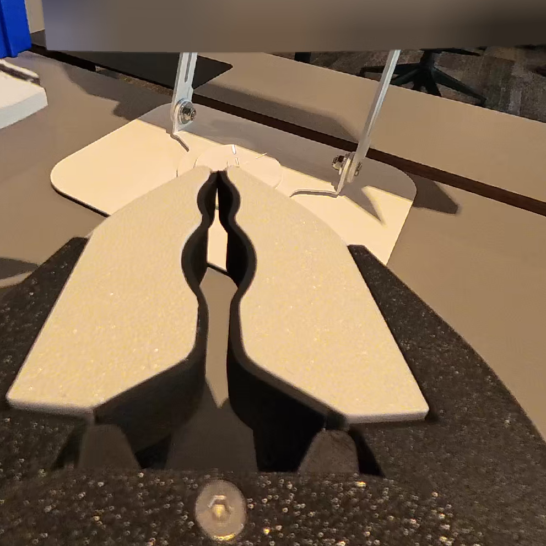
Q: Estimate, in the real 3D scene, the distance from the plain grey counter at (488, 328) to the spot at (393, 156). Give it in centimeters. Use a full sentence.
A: Between the plain grey counter at (488, 328) and the spot at (393, 156), the distance is 17.1 cm.
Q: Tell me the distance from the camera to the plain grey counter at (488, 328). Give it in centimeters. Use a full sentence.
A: The depth of the plain grey counter at (488, 328) is 25.0 cm.
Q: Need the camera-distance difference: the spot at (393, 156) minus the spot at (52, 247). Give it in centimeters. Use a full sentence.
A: Subtracting the depth of the spot at (52, 247) from that of the spot at (393, 156) gives 12.7 cm.
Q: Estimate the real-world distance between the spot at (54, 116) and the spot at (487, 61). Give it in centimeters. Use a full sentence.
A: Between the spot at (54, 116) and the spot at (487, 61), the distance is 338.6 cm.
